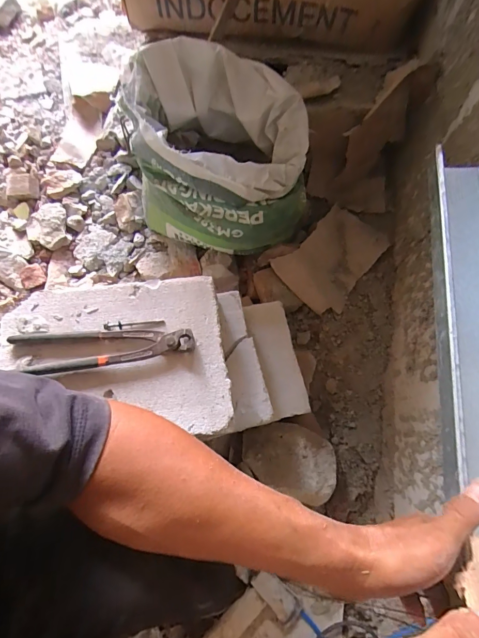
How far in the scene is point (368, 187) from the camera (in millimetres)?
748

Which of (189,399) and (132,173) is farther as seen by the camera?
(132,173)

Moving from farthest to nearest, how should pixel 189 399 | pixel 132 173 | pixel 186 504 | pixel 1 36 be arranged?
pixel 1 36, pixel 132 173, pixel 189 399, pixel 186 504

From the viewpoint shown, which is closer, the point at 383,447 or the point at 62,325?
the point at 62,325

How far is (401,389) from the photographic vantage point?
57.1cm

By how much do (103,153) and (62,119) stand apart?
0.181 meters

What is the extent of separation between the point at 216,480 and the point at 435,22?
0.879 m

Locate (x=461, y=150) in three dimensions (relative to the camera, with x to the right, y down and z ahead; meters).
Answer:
(0.313, -0.238, 0.486)

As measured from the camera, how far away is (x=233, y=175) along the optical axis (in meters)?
0.519

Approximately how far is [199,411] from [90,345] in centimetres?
15.9

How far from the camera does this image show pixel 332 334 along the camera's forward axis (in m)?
0.671

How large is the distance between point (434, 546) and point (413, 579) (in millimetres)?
26

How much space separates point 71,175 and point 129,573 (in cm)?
78.3

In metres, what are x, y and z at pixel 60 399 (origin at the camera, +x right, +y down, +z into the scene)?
(-0.126, 0.056, 0.241)

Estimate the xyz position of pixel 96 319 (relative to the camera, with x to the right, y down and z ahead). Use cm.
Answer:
(-18.4, 0.0, 44.1)

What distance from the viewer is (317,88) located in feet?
2.144

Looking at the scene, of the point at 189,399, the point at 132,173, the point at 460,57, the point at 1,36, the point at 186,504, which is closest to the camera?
the point at 186,504

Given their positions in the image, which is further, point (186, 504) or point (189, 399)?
point (189, 399)

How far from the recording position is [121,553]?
253 millimetres

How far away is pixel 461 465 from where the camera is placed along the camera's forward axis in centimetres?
26.8

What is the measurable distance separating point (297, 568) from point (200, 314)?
11.23 inches

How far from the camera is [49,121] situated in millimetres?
845

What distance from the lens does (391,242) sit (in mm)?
677
